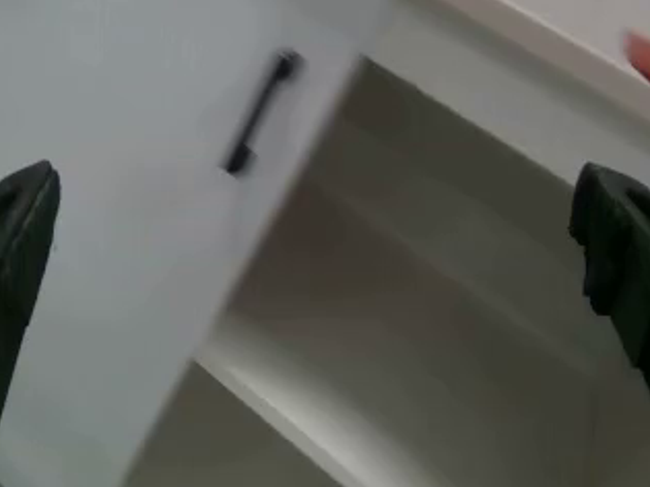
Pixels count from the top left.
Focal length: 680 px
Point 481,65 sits 41.7 cm from the camera.
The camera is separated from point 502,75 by 41.5 cm.
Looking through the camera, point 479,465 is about 63.8 cm away.
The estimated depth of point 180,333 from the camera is 57.8 cm.
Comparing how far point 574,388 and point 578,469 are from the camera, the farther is point 574,388.
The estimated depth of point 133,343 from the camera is 60.6 cm.
